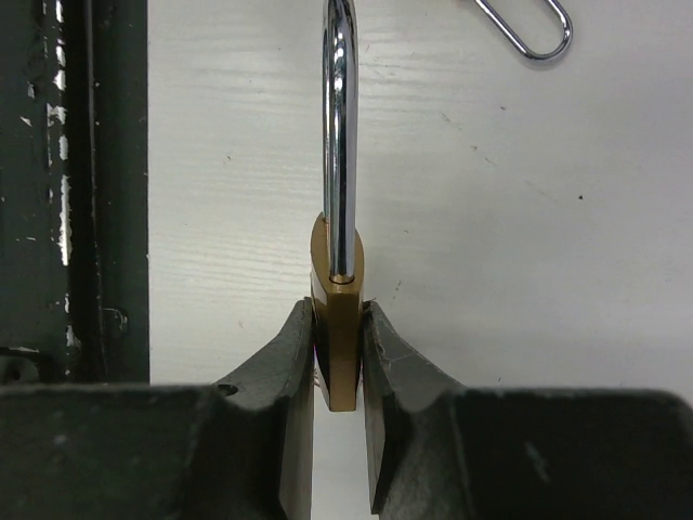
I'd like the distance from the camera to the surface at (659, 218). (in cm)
18cm
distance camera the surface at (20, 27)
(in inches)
8in
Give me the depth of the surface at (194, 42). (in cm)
20cm
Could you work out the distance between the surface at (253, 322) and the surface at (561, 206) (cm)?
16cm
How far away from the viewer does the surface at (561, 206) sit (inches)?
7in
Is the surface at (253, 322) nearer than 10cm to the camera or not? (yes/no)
no
